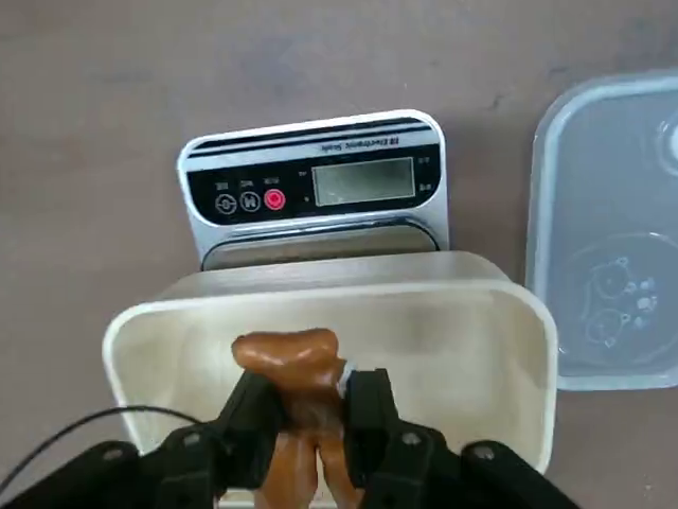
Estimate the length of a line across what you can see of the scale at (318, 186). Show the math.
Physical size ≈ 14.7 cm
Edge pixels: (184, 200), (445, 178)
Apparent size = √((445 − 184)² + (200 − 178)²) = 262 px
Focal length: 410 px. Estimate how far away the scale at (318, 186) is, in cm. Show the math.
Depth = focal length × physical size / apparent size = 410 × 14.7 / 262 = 23.0 cm
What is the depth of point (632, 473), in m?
0.299
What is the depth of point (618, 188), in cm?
22.8
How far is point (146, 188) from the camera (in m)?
0.252
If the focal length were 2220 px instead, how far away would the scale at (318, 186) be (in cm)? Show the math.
Depth = focal length × physical size / apparent size = 2220 × 14.7 / 262 = 124.6 cm
